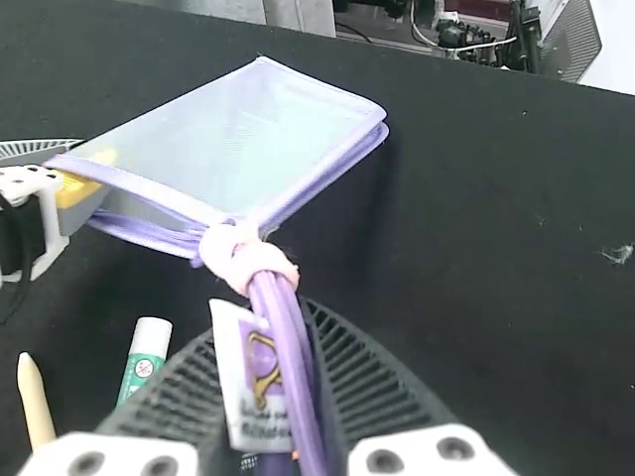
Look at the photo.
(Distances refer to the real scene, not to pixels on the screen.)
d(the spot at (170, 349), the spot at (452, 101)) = 28.4cm
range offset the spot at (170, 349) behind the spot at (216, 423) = 18.4cm
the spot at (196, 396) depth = 9.3cm
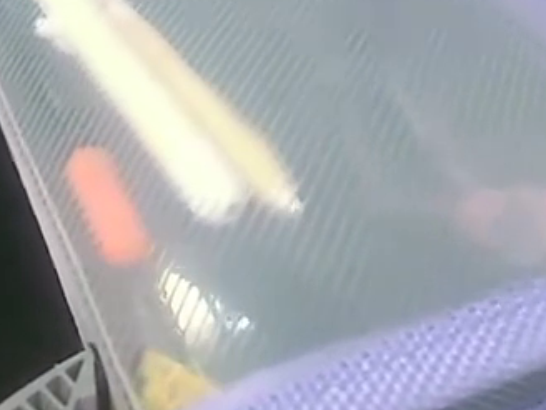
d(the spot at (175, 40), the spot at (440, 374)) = 13.0cm
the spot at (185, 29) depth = 19.9cm
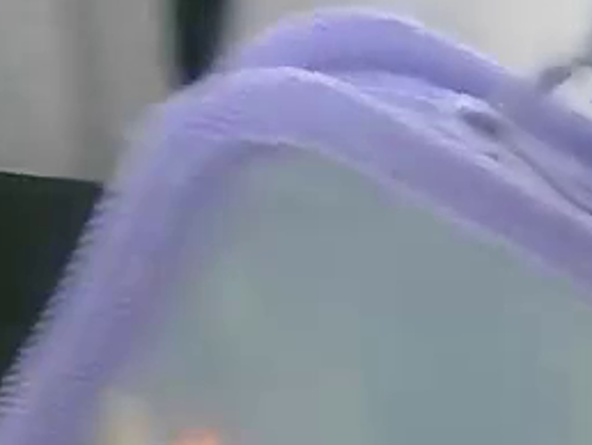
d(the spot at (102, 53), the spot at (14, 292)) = 22.3cm
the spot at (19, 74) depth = 65.0cm
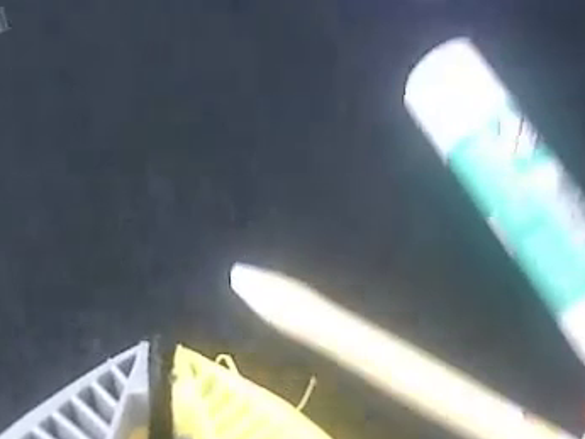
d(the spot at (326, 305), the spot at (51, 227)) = 8.2cm
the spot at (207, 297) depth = 20.3cm
